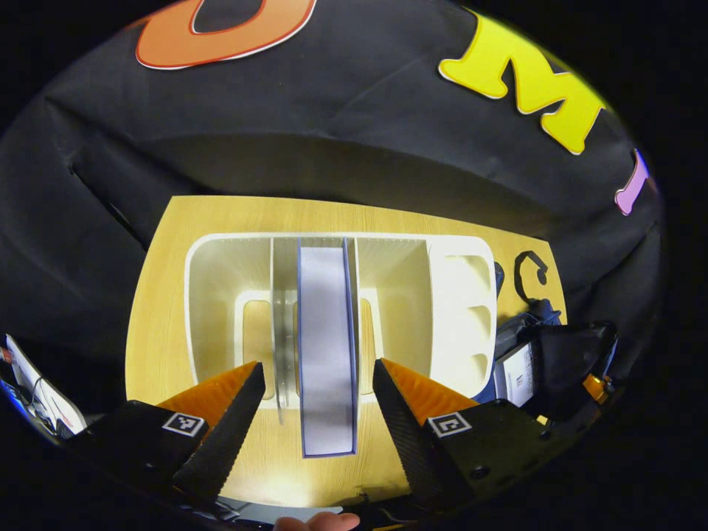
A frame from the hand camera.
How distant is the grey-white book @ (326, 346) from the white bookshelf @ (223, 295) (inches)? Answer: Roughly 7.4 inches.
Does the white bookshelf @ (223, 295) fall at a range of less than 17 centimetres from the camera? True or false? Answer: False.
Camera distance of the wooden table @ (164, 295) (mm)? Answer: Roughly 280 millimetres.
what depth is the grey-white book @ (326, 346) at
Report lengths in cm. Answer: Roughly 13.5 centimetres.
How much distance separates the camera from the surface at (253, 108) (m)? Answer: Roughly 0.227 metres.
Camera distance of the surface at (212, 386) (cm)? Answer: Roughly 9.1 centimetres.
